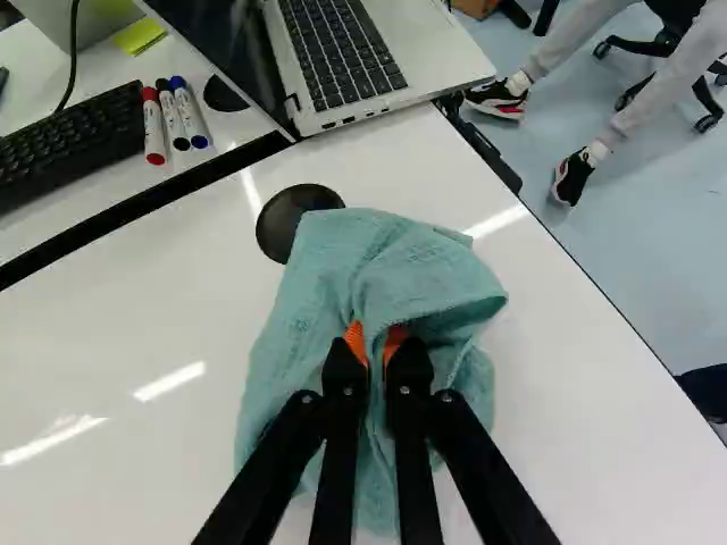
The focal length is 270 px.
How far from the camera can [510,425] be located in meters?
0.19

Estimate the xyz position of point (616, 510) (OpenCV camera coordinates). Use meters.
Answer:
(0.159, 0.149, 0.170)

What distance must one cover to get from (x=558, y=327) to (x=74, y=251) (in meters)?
0.46

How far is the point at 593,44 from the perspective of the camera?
1468 mm

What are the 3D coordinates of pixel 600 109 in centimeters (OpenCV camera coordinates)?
(111.2, -85.4, 130.3)

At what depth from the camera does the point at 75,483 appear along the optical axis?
0.20 m

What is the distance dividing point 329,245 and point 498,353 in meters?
0.15

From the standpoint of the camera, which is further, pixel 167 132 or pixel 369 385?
pixel 167 132

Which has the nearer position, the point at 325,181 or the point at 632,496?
the point at 632,496

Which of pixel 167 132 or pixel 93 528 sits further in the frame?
pixel 167 132

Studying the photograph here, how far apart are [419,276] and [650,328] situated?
1.26 metres

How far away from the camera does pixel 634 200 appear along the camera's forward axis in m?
1.12

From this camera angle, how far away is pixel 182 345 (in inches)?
9.05

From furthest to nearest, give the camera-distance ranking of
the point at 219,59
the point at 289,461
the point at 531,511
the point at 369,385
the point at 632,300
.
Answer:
the point at 632,300 → the point at 219,59 → the point at 369,385 → the point at 289,461 → the point at 531,511

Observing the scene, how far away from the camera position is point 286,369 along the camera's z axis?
0.17 metres

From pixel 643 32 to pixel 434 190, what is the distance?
7.875 feet

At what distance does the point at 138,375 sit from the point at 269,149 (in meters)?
0.25

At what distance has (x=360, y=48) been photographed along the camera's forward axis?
1.045 feet

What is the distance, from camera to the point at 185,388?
217 mm

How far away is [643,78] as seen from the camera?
135.9 centimetres

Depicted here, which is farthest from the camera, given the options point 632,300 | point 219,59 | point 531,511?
point 632,300

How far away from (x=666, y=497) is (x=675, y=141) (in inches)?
69.98

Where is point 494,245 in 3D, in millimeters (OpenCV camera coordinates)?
(107, -33, 241)
